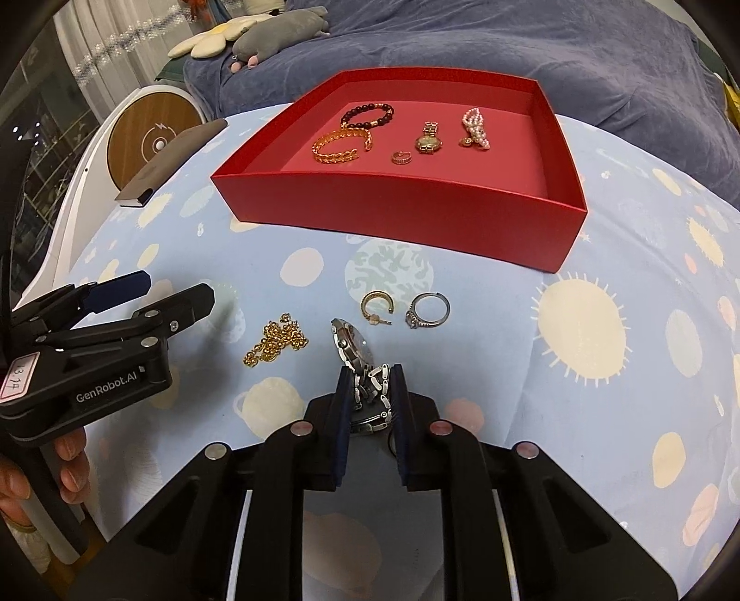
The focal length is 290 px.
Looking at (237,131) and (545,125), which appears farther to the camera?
(237,131)

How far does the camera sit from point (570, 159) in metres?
0.120

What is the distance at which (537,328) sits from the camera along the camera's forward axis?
0.421 ft

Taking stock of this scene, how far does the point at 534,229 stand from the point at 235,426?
18.4 cm

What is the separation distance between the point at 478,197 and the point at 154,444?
0.780ft

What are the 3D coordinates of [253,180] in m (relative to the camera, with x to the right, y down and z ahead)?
(-0.075, -0.078, 0.162)

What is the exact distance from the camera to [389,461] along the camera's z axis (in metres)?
0.111

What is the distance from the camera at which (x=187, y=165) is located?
328 millimetres

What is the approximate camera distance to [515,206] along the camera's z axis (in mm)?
115

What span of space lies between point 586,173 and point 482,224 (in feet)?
0.518

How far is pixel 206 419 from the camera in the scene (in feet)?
0.436

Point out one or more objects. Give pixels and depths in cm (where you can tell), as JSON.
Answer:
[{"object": "watch", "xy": [356, 351], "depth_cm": 12.9}, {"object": "box", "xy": [407, 217], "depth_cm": 15.0}, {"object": "worktop", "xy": [601, 416], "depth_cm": 9.7}, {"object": "chain", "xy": [275, 345]}]

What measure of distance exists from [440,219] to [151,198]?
1.333 ft

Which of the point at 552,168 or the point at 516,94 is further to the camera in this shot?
the point at 516,94

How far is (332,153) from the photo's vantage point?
241 mm

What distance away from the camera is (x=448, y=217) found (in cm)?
13.9

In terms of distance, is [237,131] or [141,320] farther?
[237,131]

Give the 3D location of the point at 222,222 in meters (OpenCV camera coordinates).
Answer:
(-0.131, -0.069, 0.221)
